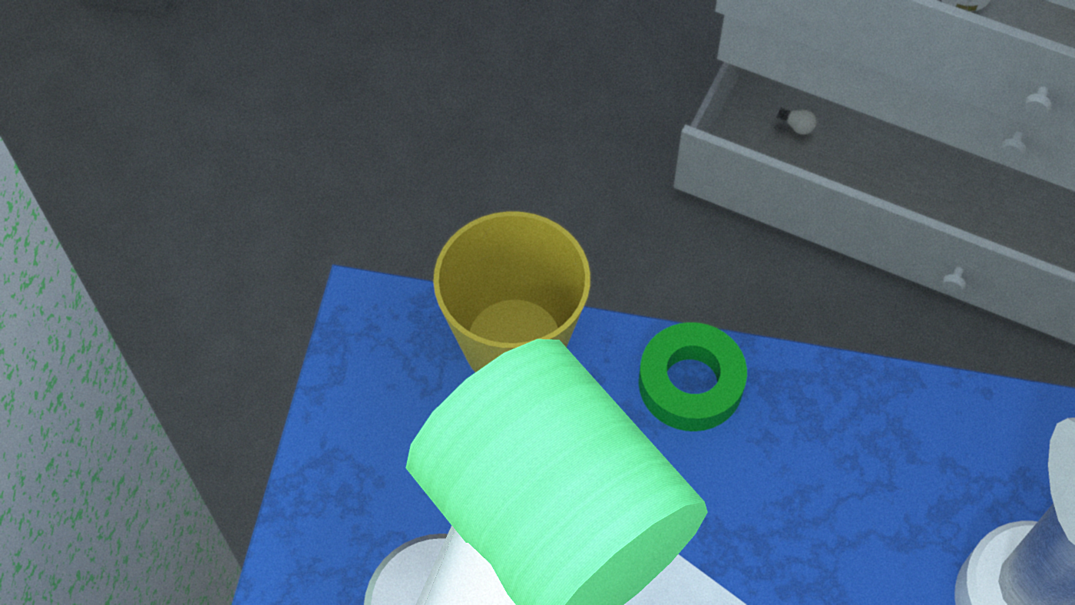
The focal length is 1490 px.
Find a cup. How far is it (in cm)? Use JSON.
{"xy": [511, 284], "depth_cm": 90.8}
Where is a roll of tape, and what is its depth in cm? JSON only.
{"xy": [702, 350], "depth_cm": 89.0}
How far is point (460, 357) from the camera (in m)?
0.905
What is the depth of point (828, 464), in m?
0.871
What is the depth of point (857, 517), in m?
0.855
